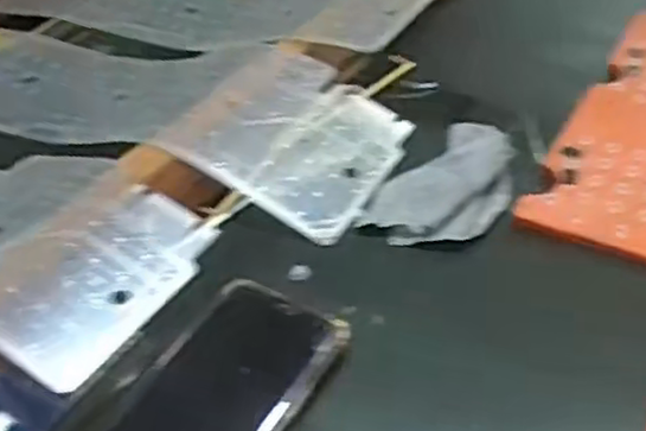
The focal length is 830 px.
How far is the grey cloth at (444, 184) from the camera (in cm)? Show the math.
Edge pixels: (389, 244), (510, 139)
Actual size ≈ 10.2 cm
Size in pixels = √((510 − 389)² + (244 − 139)²) = 160 px
Depth = focal length × actual size ÷ size in pixels = 830 × 10.2 ÷ 160 = 52.9 cm
